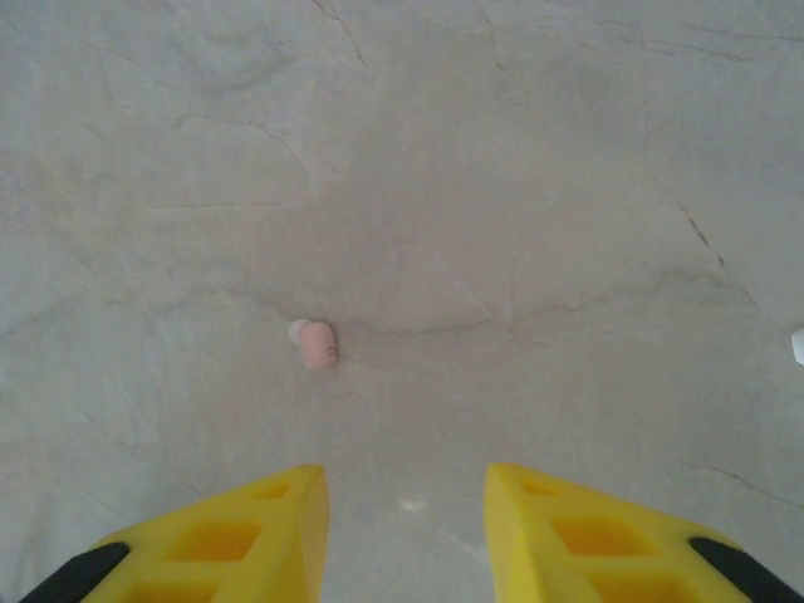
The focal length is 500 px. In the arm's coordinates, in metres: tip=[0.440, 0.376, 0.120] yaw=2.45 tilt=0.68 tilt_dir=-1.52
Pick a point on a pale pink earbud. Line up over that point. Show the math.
Pale pink earbud: pixel (314, 338)
Spot straight below the gripper: (536, 403)
Gap right in the image ≈ -0.092 m
Gap up in the image ≈ 0.024 m
Image right, in the arm's axes = (cos(yaw), sin(yaw)) = (cos(2.45), sin(2.45)) = (-0.770, 0.638)
Image up, in the arm's axes = (-sin(yaw), cos(yaw)) = (-0.638, -0.770)
Move = gap right × image right + gap up × image up = -0.092 × (-0.770, 0.638) + 0.024 × (-0.638, -0.770) = (0.056, -0.077) m
Target = tip + move = (0.440, 0.376) + (0.056, -0.077) = (0.496, 0.299) m
Distance to move = √(0.056² + (-0.077)²) = 0.095 m
Lined up to begin with (within 0.02 m)? 0.095 ≥ 0.02, so no
